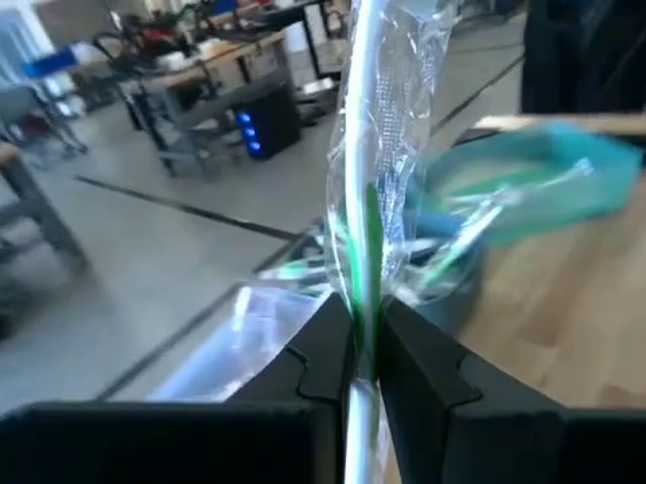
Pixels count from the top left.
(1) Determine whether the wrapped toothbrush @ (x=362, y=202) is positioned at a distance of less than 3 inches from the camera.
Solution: no
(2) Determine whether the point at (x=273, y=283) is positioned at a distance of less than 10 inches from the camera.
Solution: no
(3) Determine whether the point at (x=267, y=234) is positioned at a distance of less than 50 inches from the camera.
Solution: no
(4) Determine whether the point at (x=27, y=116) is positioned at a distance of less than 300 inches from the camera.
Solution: yes
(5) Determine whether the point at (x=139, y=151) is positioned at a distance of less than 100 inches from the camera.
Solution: no
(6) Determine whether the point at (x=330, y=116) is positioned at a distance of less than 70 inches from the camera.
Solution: no
